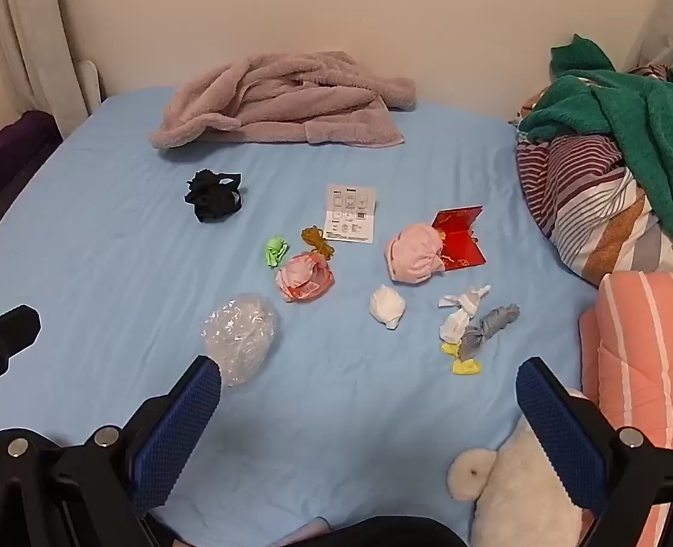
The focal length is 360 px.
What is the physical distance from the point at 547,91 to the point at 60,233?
3.709 feet

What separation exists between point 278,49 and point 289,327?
77.7 centimetres

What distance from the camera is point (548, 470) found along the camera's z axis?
324mm

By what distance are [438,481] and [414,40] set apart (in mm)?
941

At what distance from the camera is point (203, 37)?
2.817 feet

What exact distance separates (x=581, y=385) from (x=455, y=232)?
0.357m

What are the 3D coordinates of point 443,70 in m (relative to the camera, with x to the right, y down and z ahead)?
(0.272, -0.534, 0.816)

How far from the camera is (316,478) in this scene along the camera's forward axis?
1.393ft

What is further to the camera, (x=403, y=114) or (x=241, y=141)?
(x=403, y=114)

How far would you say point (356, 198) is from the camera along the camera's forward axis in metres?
0.648

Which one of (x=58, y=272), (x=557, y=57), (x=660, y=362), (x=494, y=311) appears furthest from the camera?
(x=557, y=57)

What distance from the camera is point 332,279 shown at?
1.926ft

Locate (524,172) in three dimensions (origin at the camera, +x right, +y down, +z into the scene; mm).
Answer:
(403, -218, 689)

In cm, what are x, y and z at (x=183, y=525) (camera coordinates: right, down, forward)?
(-22.0, 34.6, 37.9)

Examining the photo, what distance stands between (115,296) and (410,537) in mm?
596

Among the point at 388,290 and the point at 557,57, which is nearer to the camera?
the point at 388,290

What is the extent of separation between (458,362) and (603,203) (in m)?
0.345

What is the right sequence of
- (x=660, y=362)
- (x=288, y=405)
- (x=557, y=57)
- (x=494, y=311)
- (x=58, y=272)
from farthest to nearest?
(x=557, y=57) → (x=58, y=272) → (x=494, y=311) → (x=288, y=405) → (x=660, y=362)

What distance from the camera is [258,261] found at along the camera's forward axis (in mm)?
614

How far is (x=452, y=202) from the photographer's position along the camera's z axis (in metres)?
0.689

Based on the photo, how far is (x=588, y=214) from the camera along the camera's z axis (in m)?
0.473

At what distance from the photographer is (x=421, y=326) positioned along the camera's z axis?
0.545m
